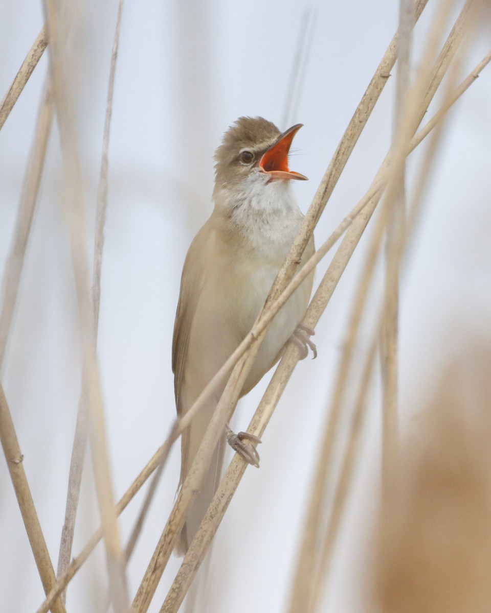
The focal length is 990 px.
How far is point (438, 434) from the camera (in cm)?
49.4
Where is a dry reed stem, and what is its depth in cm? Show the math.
Pixel: (337, 398)
Edges: (294, 608), (453, 33)
Size in pixels = √((453 - 294)² + (608 - 33)²) = 597 px
Real size ≈ 23.0 cm
Distance = focal length × real size / size in pixels = 990 × 23.0 / 597 = 38.1 cm
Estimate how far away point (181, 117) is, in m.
0.44
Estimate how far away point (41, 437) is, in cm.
47.1
